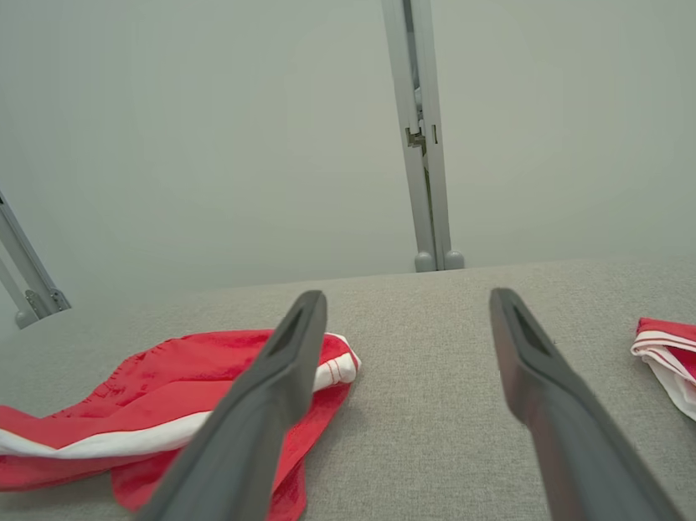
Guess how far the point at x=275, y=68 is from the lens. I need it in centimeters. It's 79.3 centimeters away.
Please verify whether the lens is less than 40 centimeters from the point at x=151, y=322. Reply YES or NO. NO
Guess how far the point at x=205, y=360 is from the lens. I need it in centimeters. It's 37.9 centimeters away.
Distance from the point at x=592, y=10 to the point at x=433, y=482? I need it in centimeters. Around 74.0 centimeters, point to point.
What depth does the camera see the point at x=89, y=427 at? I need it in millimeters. 309 millimeters, roughly.
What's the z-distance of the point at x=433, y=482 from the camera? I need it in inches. 10.5 inches from the camera.
